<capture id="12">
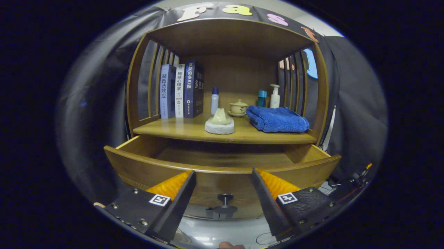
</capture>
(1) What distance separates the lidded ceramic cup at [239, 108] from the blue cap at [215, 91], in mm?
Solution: Roughly 132 millimetres in a straight line.
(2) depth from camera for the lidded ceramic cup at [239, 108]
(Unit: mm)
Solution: Estimated at 457 millimetres.
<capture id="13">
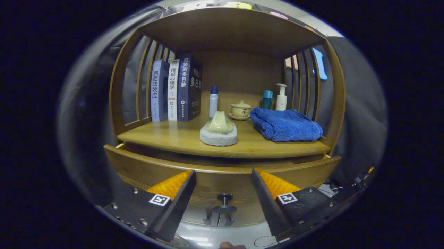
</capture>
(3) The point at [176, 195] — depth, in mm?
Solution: Looks like 77 millimetres.
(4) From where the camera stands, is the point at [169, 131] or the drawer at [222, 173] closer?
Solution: The drawer at [222, 173] is nearer.
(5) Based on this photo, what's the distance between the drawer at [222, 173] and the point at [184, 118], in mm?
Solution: Just about 275 millimetres.
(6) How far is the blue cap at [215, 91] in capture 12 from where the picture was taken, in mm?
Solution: It's 457 millimetres away.
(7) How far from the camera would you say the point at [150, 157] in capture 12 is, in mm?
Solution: Roughly 300 millimetres from the viewpoint.
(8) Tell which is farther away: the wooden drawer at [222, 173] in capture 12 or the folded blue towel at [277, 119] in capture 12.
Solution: Farther: the folded blue towel
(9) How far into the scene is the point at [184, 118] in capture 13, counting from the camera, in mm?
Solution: 356 millimetres or so.
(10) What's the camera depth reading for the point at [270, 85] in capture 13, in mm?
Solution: The point at [270, 85] in capture 13 sits about 467 millimetres away.
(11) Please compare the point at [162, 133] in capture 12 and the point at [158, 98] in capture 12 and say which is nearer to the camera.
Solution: Pretty sure it's the point at [162, 133] in capture 12.
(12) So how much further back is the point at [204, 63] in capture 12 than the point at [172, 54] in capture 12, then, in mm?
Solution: 111 millimetres more distance.
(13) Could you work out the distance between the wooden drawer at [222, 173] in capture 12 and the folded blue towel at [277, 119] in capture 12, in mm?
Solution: 220 millimetres
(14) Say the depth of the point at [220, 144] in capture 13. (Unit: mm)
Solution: Approximately 201 millimetres.
